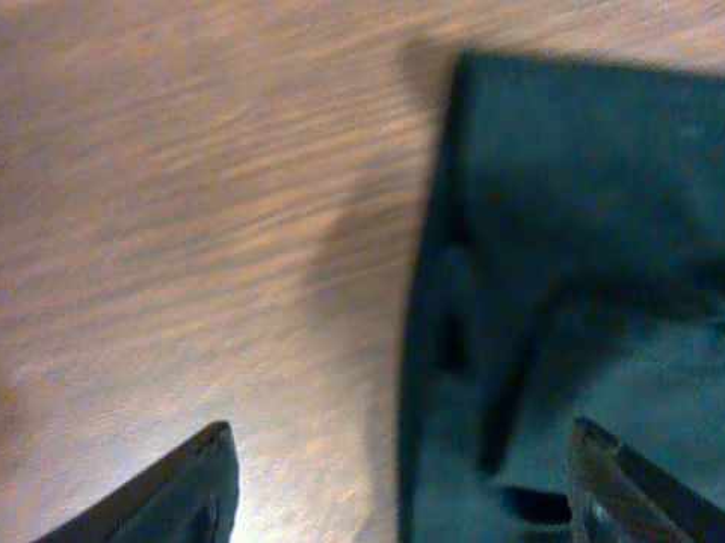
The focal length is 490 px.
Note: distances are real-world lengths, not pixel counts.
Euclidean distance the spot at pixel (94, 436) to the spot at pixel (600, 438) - 16.2 cm
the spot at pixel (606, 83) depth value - 15.5 cm
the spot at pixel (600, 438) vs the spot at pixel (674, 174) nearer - the spot at pixel (600, 438)
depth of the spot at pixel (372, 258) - 16.5 cm
